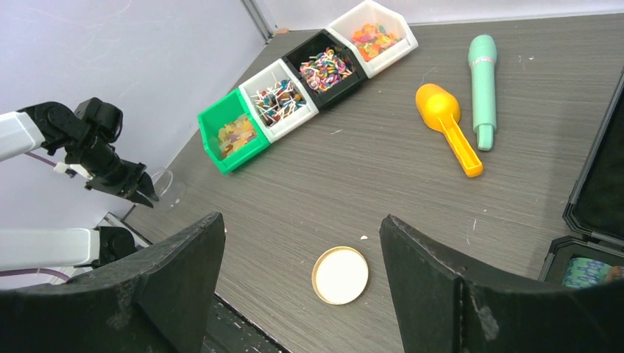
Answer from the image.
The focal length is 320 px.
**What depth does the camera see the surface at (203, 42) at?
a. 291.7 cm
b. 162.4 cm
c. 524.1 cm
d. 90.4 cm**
d

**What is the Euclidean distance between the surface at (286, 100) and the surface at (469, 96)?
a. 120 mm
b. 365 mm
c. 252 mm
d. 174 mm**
b

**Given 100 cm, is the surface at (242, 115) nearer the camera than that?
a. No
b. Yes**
b

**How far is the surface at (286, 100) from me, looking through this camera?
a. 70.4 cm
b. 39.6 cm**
a

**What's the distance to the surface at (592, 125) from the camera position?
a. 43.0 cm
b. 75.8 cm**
a

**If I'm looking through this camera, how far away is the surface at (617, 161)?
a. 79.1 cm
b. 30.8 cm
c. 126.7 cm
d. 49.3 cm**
b

